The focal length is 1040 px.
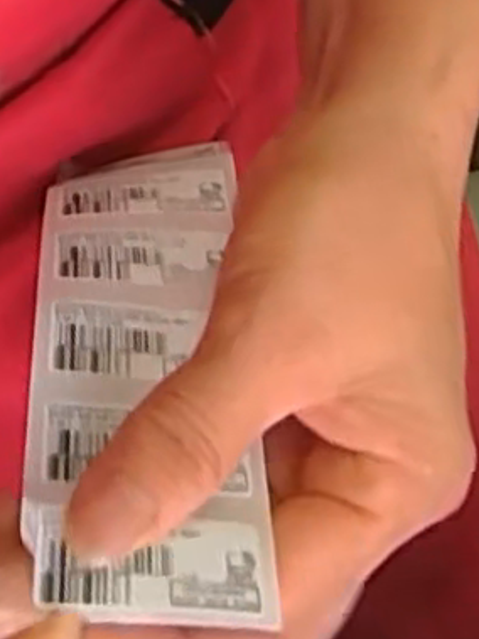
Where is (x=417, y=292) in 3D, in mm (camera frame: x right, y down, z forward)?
(36, -6, 222)

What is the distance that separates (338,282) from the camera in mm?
215

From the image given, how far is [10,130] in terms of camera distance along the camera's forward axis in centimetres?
25.8

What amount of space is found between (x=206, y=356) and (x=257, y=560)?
0.135 ft

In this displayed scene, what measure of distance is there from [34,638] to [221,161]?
0.436 feet

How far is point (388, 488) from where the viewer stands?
0.731 ft

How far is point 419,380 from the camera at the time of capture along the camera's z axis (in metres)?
0.223

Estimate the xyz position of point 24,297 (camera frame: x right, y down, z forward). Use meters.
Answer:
(-0.065, -0.006, 0.311)

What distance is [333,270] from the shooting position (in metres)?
0.215

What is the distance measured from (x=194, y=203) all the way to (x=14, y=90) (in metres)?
0.056

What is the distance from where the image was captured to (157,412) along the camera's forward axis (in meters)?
0.212

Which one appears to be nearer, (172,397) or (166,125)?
(172,397)

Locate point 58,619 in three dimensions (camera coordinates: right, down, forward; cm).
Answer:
(-3.6, 5.8, 21.1)

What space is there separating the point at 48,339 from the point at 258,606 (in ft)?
0.235

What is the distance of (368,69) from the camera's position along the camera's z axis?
0.788 feet

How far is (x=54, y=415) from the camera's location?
22.7 cm

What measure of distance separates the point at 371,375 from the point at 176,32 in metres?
0.131

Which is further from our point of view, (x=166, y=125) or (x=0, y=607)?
(x=166, y=125)

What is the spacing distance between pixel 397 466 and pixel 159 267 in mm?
73

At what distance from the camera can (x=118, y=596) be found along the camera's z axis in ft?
0.681
